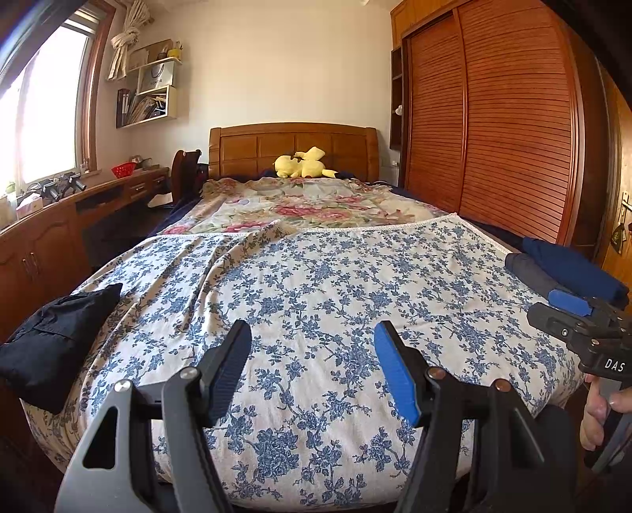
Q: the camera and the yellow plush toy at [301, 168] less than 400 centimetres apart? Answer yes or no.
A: yes
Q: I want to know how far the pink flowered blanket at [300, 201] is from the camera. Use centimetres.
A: 139.2 centimetres
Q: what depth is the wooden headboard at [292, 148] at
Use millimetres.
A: 1849 millimetres
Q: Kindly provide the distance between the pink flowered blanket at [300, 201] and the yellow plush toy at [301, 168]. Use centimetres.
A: 49.9 centimetres
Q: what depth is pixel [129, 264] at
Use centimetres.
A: 59.7 centimetres
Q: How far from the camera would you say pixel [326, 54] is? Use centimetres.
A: 157.6 centimetres
